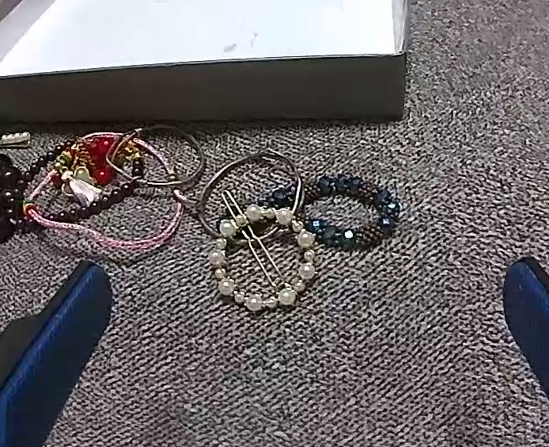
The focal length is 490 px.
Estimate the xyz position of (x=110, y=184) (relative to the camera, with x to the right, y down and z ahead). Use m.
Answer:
(-0.079, -0.017, 0.225)

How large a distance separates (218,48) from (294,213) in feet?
0.453

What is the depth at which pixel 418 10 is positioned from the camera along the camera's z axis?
0.272 metres

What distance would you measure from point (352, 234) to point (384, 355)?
0.153 feet

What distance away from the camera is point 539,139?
19.8cm

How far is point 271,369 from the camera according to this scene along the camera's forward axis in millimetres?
171

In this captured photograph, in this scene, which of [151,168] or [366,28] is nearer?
[151,168]

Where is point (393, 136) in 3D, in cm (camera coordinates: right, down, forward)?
(5.3, -3.8, 21.2)

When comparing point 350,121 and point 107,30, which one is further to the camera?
point 107,30

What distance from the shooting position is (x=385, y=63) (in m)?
0.193

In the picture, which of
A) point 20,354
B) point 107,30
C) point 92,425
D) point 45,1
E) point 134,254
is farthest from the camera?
point 45,1

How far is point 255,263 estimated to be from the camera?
186mm

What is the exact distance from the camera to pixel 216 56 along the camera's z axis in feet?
0.884

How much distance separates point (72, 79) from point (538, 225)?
226mm

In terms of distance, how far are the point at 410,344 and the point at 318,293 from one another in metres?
0.038

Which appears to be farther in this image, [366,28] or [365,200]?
[366,28]

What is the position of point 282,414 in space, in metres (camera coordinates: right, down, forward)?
(0.002, 0.068, 0.165)

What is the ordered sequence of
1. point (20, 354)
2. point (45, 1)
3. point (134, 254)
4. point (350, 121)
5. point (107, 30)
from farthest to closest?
point (45, 1)
point (107, 30)
point (350, 121)
point (134, 254)
point (20, 354)

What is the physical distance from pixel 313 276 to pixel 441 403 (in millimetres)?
66

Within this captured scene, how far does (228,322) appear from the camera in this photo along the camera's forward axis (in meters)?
0.178

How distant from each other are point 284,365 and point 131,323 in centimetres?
6.1

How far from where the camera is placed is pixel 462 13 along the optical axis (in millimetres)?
263

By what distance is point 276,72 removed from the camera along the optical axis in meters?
0.204
